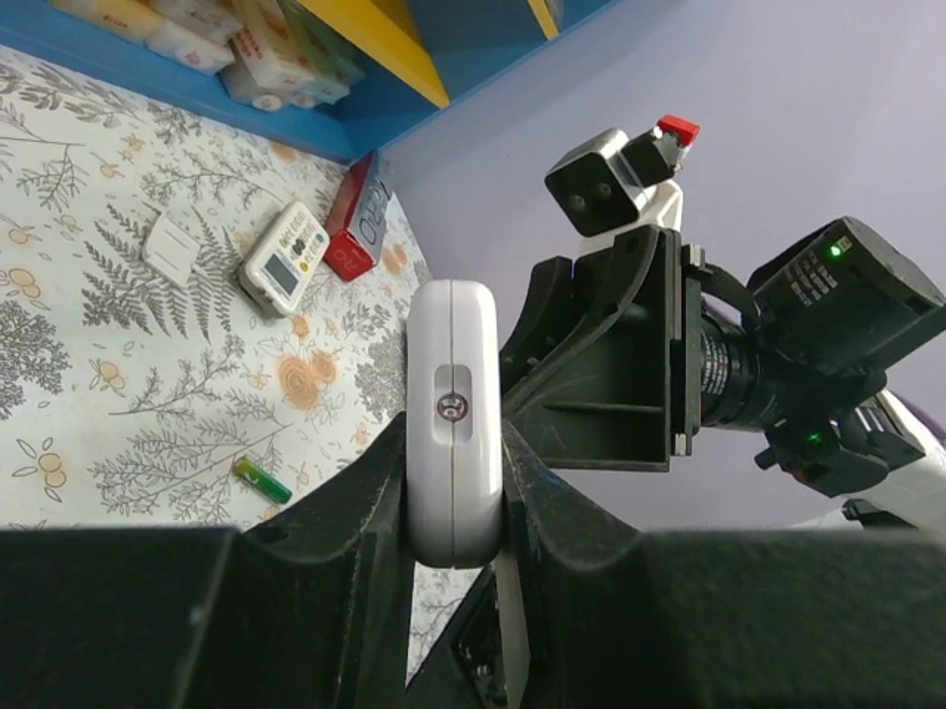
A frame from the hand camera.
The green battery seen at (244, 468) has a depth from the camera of fourteen inches.
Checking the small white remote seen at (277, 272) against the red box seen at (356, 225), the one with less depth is the small white remote.
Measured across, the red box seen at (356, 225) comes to two inches.
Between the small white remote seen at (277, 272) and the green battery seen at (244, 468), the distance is six inches.
